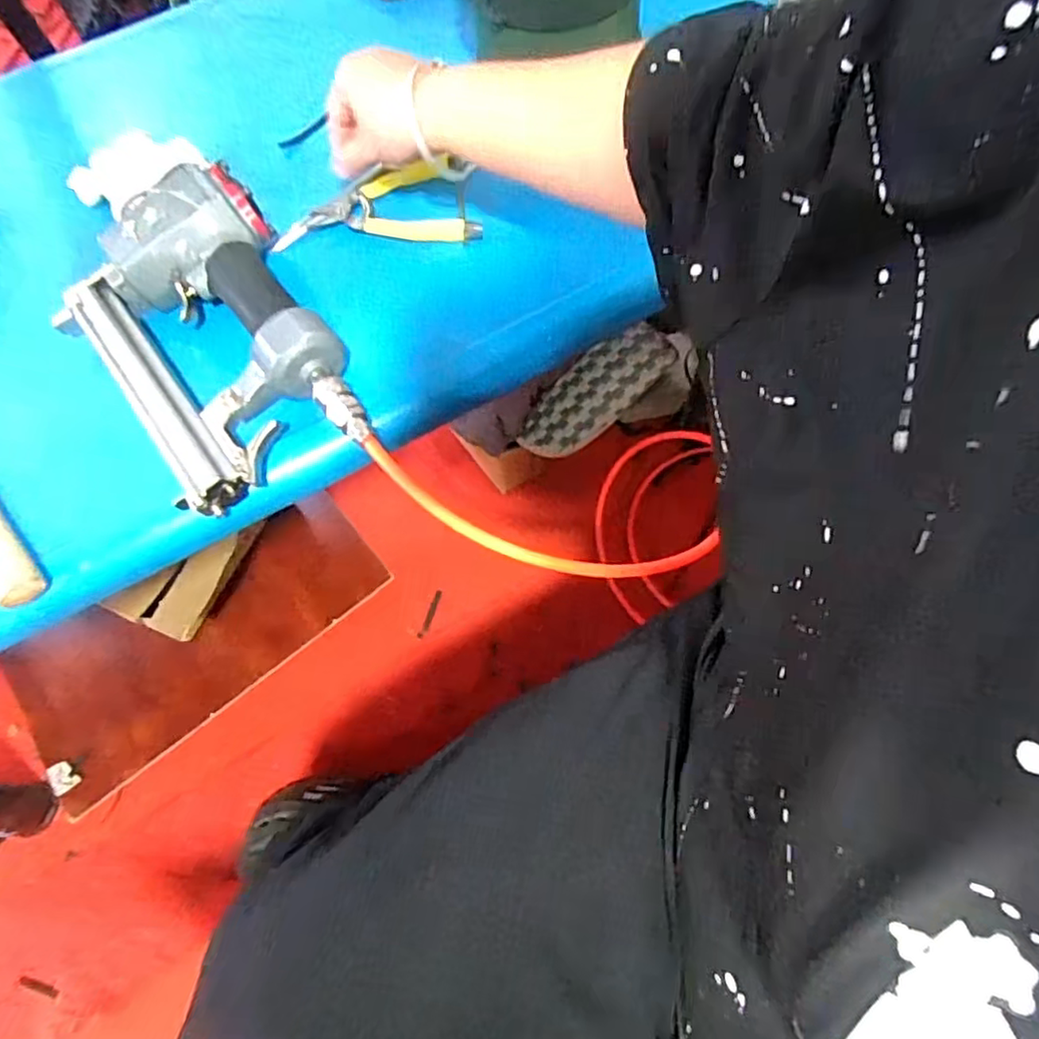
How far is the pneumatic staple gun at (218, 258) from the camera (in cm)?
43.9
